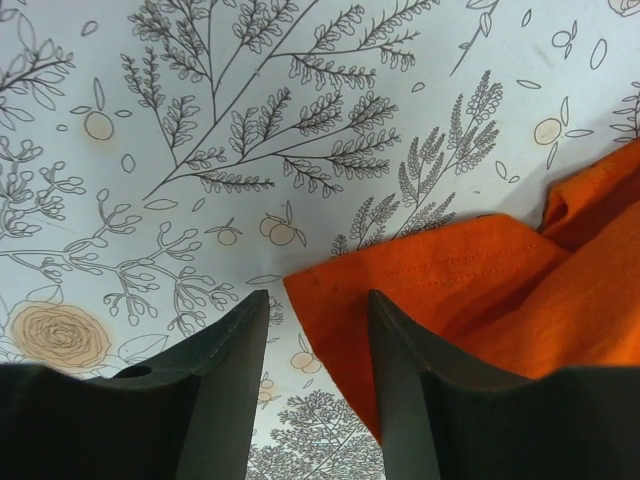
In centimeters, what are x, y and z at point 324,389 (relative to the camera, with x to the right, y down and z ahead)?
(0.2, 7.1, 19.1)

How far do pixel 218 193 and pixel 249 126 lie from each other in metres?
0.026

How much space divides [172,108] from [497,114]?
10.5 centimetres

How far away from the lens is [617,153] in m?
0.136

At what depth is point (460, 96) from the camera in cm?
12.6

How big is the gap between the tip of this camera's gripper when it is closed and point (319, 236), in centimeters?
2.2

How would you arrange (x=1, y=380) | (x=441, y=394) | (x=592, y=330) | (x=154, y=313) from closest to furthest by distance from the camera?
1. (x=1, y=380)
2. (x=441, y=394)
3. (x=592, y=330)
4. (x=154, y=313)

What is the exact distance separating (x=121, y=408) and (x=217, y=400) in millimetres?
30

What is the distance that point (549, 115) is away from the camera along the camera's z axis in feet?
0.426

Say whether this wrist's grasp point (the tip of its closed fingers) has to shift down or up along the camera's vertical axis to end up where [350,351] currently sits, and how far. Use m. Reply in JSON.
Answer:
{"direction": "down", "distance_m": 0.021}

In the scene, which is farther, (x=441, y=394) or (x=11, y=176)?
(x=11, y=176)

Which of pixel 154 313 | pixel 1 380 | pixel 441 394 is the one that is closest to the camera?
pixel 1 380

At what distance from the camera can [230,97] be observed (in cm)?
12.2

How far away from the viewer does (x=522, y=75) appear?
12.3cm

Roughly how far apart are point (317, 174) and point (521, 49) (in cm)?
7.4

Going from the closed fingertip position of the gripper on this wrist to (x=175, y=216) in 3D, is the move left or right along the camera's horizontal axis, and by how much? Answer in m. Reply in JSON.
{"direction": "left", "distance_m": 0.051}

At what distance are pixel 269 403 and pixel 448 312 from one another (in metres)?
0.100

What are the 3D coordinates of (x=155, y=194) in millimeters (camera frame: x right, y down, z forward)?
(-58, -17, 137)

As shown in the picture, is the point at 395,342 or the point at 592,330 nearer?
the point at 395,342

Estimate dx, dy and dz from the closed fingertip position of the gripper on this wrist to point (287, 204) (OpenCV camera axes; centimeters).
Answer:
(-1.0, -3.3, -0.8)

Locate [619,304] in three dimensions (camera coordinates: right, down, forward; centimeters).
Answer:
(9.3, 1.9, 12.1)

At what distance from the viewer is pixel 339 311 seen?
0.150 m

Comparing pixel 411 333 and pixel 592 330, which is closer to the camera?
pixel 411 333

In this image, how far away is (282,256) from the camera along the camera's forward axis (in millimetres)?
152

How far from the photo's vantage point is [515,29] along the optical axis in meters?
0.116

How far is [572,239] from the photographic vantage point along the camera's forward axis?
5.58 inches

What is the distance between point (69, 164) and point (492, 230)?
0.150 m
